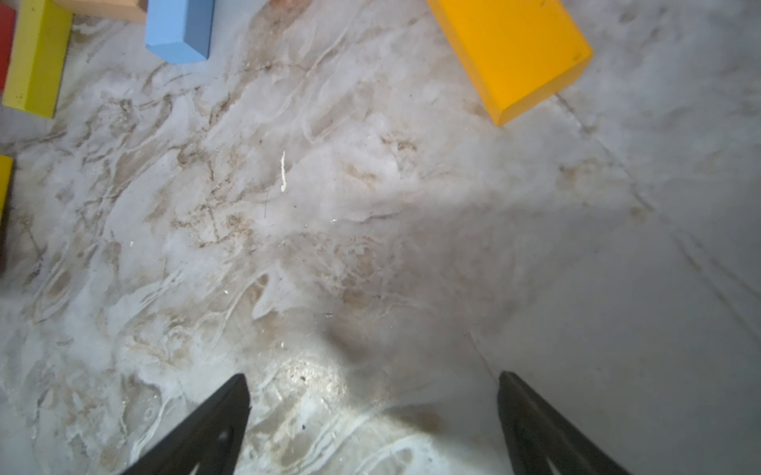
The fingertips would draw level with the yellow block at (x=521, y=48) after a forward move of 41 millimeters.
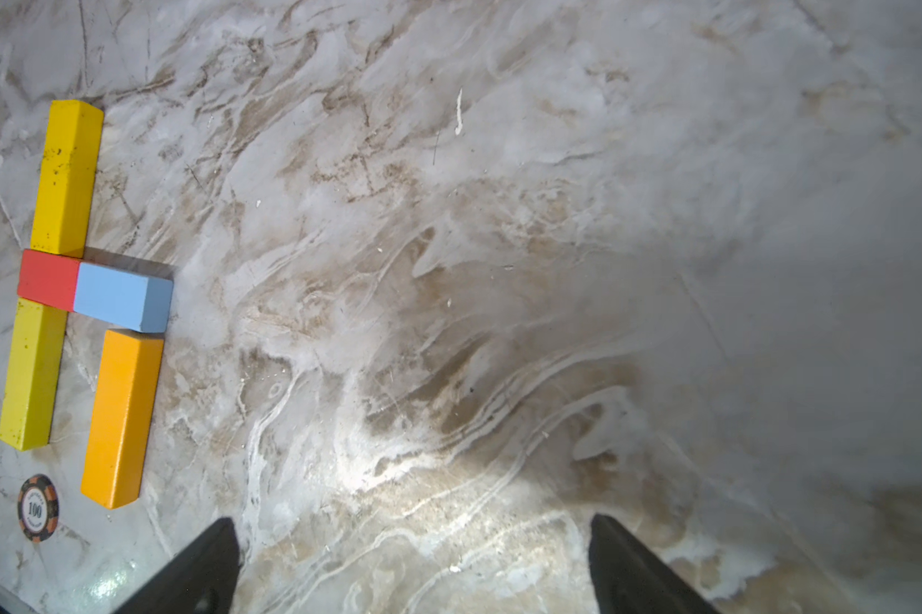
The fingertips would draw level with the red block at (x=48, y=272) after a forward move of 155 millimeters.
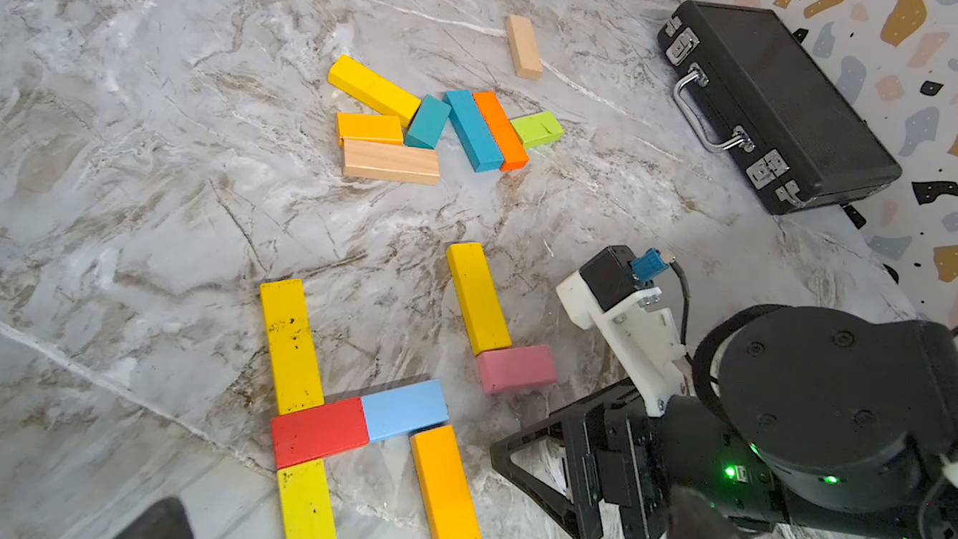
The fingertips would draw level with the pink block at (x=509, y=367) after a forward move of 235 millimeters.
